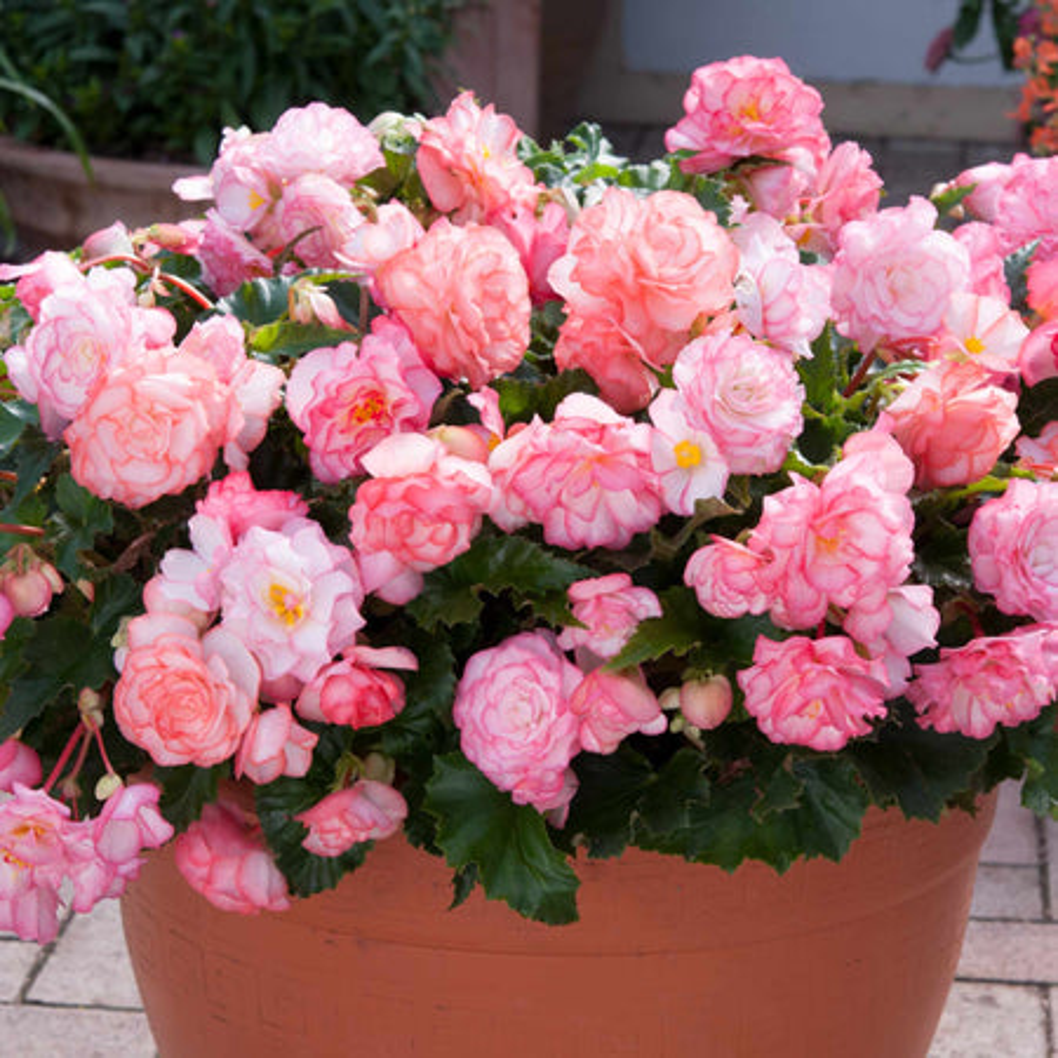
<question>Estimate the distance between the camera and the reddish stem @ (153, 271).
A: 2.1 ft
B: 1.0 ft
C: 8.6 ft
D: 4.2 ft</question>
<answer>D</answer>
